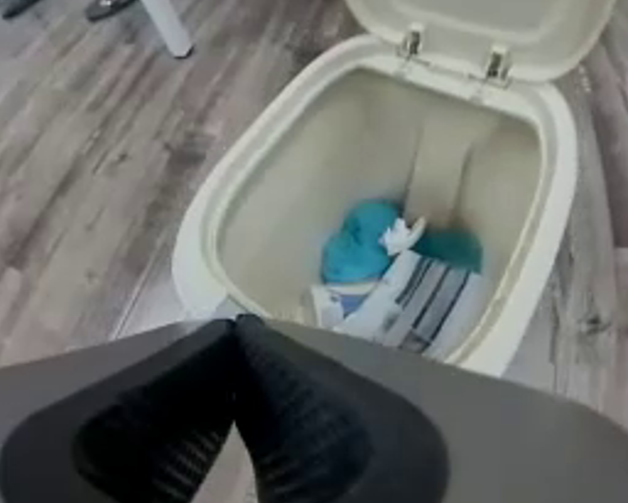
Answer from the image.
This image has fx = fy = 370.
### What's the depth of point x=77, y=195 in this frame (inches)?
Approximately 33.9 in.

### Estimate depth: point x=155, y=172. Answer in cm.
Looks like 85.0 cm.

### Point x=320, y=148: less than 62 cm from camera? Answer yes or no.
Yes.

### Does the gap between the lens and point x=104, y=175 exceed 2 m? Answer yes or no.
No.

